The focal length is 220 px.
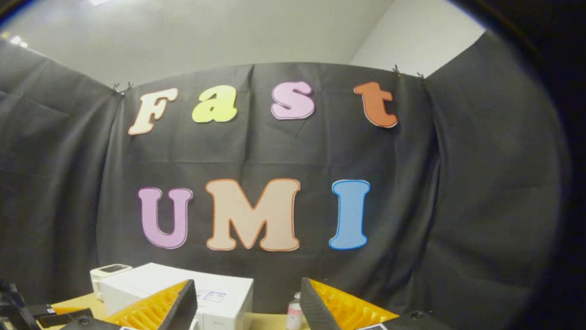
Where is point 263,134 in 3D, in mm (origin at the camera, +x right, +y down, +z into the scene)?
(-116, -143, 856)

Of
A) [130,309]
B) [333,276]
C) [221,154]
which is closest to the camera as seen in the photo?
[130,309]

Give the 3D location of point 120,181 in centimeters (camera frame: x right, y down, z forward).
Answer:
(-87.0, 6.3, 80.5)

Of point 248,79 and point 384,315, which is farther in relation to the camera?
point 248,79

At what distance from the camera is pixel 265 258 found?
2.338ft

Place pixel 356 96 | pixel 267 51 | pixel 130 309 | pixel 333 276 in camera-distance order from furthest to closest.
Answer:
pixel 267 51 > pixel 356 96 > pixel 333 276 > pixel 130 309

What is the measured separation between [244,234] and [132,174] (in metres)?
0.67

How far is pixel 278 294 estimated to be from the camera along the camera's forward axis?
0.67 m

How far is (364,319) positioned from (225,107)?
974mm

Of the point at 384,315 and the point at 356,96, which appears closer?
the point at 384,315

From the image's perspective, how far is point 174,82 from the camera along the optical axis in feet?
3.22

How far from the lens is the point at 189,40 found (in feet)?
4.79

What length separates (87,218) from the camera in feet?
2.18

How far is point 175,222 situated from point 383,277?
0.93 m

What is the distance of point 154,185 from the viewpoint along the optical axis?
0.80 metres

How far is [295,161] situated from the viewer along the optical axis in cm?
81.8

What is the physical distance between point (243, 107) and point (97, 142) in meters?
0.87

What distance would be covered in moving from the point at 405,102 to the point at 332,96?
15.84 inches

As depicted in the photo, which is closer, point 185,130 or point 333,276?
point 333,276

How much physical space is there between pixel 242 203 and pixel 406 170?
2.292 feet

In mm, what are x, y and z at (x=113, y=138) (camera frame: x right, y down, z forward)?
(-1026, -228, 886)

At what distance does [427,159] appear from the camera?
0.82 m

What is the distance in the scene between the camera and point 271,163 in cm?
81.6
